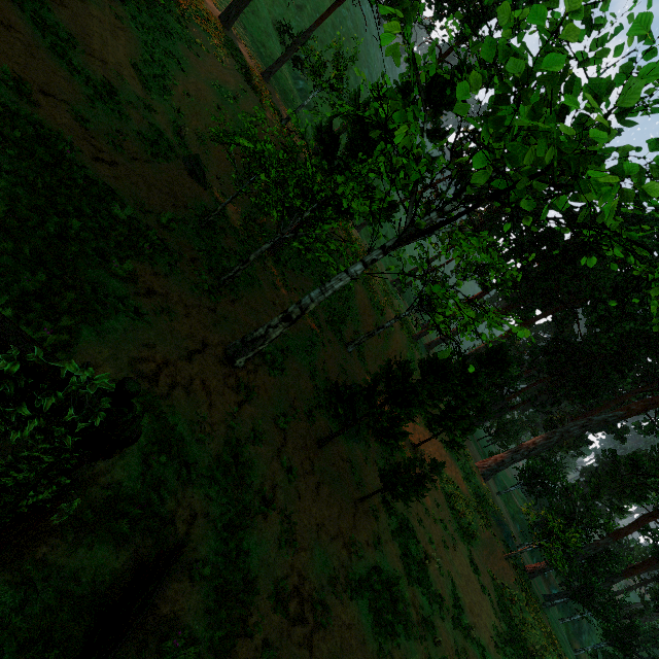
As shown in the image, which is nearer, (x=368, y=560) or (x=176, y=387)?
(x=176, y=387)

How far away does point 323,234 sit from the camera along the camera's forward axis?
11969 mm

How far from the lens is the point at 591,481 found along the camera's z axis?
170ft

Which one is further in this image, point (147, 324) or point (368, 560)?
point (368, 560)

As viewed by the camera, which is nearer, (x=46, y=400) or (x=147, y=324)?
(x=46, y=400)

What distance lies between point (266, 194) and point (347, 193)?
17.5 ft

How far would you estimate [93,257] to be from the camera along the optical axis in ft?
26.6

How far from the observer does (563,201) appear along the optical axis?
5.55 m

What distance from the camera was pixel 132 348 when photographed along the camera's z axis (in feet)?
24.7

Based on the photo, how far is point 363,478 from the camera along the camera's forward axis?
14859 millimetres

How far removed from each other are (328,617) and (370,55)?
88393 mm

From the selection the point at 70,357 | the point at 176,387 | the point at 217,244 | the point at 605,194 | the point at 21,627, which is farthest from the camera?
the point at 217,244

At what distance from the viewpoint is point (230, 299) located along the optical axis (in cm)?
1295

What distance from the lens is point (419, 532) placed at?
16.6 m

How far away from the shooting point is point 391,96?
5566 mm

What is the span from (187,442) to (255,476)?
2.44m

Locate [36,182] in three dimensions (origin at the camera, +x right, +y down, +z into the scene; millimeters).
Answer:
(-6994, -3503, 7867)

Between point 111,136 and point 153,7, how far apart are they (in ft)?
43.5

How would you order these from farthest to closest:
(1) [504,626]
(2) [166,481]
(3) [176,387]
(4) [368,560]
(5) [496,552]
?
(5) [496,552] → (1) [504,626] → (4) [368,560] → (3) [176,387] → (2) [166,481]

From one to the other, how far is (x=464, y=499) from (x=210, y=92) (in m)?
33.5

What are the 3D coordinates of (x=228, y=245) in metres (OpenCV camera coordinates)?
(-4.82, -3.99, 15.66)

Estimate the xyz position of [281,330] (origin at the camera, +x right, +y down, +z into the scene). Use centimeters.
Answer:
(-150, 2, 1030)

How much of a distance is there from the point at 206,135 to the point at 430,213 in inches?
691
